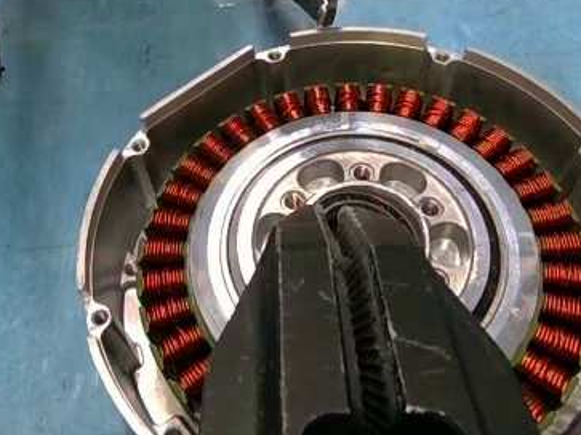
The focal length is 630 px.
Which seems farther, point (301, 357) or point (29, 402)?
point (29, 402)

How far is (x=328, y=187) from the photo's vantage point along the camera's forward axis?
0.117 meters

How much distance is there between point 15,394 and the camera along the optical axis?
0.129 metres

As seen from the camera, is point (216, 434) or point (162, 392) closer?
point (216, 434)

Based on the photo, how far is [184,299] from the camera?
0.360ft

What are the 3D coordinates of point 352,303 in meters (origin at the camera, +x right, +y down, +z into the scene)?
(0.007, 0.010, 0.075)

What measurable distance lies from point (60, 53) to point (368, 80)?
9.5 cm

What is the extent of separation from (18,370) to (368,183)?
0.270 ft

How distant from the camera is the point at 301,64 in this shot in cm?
13.1

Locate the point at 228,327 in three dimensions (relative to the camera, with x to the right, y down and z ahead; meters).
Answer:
(-0.007, 0.012, 0.072)

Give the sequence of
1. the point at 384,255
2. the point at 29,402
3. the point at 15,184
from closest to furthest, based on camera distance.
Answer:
the point at 384,255 < the point at 29,402 < the point at 15,184

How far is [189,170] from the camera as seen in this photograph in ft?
0.396

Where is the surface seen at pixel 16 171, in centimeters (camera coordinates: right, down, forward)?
(-7.0, -1.1, 15.7)

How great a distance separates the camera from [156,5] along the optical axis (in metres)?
0.185

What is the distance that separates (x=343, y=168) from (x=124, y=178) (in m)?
0.041

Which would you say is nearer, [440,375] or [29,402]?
[440,375]

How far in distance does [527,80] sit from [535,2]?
0.084 meters

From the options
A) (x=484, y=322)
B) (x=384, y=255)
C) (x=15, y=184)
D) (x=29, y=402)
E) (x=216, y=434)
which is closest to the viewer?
(x=216, y=434)

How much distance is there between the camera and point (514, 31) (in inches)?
7.17

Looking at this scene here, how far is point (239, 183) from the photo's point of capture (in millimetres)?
118

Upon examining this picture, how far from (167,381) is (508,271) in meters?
0.059

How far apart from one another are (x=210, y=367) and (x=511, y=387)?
0.031 m

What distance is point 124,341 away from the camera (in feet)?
0.346
